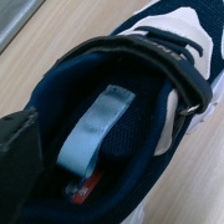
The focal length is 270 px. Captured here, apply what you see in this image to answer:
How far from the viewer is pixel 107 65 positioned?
133 millimetres

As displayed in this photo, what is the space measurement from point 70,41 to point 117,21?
0.047m

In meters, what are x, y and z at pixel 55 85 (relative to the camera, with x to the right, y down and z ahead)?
(-0.025, -0.012, 0.120)

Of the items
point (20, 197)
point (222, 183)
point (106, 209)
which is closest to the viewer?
point (20, 197)

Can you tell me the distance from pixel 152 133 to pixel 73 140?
0.115ft

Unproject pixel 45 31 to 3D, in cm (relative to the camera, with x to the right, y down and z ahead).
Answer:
(-6.1, -7.4, 25.1)

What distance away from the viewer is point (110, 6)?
10.02 inches

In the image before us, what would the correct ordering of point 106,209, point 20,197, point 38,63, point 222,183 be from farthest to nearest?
point 38,63, point 222,183, point 106,209, point 20,197

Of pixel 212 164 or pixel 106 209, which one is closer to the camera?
pixel 106 209

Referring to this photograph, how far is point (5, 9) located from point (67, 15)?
0.197 ft

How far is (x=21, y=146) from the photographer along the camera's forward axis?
0.080m

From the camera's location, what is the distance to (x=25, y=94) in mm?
230

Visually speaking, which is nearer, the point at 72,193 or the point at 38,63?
the point at 72,193

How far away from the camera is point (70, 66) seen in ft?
0.416

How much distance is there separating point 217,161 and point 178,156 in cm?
2.8

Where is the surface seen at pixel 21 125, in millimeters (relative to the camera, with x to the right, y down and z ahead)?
(-27, 4, 83)

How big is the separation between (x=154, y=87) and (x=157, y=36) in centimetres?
3.1

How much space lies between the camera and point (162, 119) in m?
0.117

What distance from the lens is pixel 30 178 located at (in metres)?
0.085

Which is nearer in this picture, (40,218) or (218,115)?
(40,218)

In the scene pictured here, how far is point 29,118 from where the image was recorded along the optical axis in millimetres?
87

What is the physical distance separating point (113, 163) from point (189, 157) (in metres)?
0.091

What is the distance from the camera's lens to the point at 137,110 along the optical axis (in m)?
0.128
